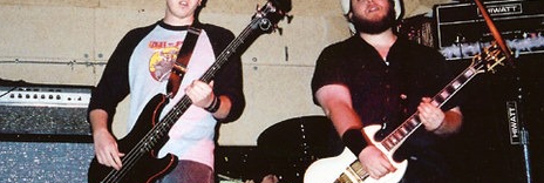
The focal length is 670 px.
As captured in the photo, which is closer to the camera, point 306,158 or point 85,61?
point 306,158

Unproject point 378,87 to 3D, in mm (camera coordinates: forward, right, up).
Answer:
(2994, 470, 18)

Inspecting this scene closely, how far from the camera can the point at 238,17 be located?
6531 mm

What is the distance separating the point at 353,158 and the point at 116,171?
3.45 ft

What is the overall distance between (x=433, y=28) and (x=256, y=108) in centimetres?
233

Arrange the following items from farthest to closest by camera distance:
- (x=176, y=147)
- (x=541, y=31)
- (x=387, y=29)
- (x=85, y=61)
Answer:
(x=85, y=61) → (x=541, y=31) → (x=387, y=29) → (x=176, y=147)

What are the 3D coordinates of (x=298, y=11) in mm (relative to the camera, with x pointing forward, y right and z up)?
(6603, 258, 791)

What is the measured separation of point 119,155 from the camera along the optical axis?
2849 millimetres

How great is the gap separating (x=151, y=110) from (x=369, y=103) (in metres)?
0.97

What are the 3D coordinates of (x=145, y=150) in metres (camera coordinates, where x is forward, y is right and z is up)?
(2.81, -0.54, -0.25)

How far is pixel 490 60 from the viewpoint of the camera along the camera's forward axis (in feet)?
9.97

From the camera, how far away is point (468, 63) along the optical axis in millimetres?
4058

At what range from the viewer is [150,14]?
249 inches

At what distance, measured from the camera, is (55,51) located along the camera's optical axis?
6.00 metres

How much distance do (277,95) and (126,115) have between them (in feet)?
4.73

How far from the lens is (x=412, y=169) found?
2765 millimetres

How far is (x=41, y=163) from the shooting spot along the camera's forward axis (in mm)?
3630

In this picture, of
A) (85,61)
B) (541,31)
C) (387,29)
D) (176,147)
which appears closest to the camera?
(176,147)

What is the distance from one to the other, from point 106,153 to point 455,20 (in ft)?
8.00

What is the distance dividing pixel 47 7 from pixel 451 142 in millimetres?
4367

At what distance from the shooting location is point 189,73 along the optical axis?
9.94ft

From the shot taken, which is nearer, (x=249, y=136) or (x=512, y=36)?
(x=512, y=36)

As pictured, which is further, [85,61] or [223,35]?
[85,61]
